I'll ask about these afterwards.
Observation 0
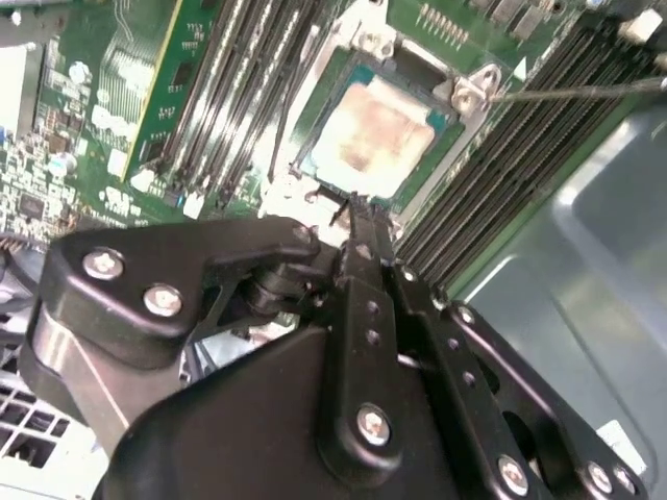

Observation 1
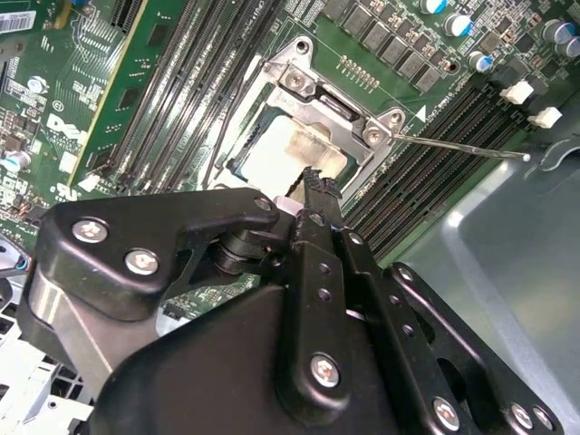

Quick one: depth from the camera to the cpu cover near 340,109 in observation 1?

It's 0.168 meters away.

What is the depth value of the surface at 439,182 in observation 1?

Close to 0.192 meters.

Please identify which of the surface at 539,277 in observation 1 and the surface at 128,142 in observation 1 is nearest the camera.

Looks like the surface at 539,277 in observation 1.

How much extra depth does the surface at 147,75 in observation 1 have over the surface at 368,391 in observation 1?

Something like 0.084 meters.

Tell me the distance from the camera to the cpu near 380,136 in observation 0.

The depth is 0.177 meters.

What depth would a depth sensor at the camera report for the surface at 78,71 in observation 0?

The surface at 78,71 in observation 0 sits about 0.169 meters away.

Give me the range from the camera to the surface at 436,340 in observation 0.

Somewhere near 0.093 meters.

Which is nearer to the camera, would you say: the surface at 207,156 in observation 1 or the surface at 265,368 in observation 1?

The surface at 265,368 in observation 1, I think.

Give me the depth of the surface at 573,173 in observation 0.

Looks like 0.193 meters.

